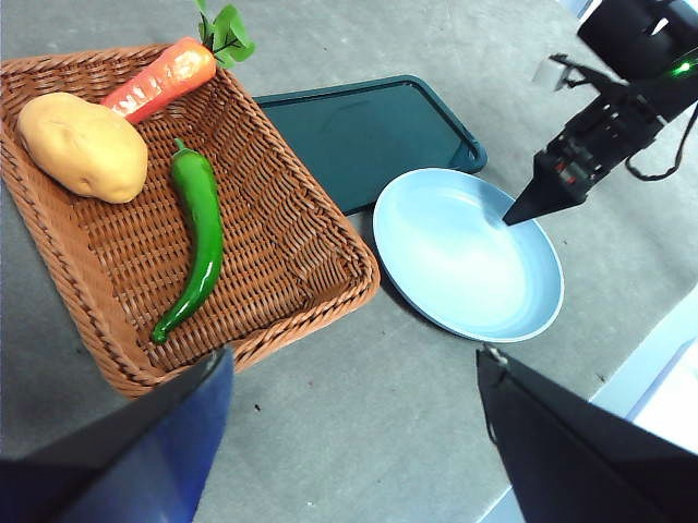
- If the pepper at pixel (197, 233) and the yellow-brown potato swapped places, which one would move leftward in the picture, the yellow-brown potato or the pepper at pixel (197, 233)?
(1) the yellow-brown potato
(2) the pepper
- 2
- If the yellow-brown potato were slid right in the camera's view with the gripper held still, would the two get closer?
(1) no
(2) yes
- 2
- Should an alarm that triggers when the orange carrot is left of the gripper in the camera view stay silent?
(1) yes
(2) no
- 2
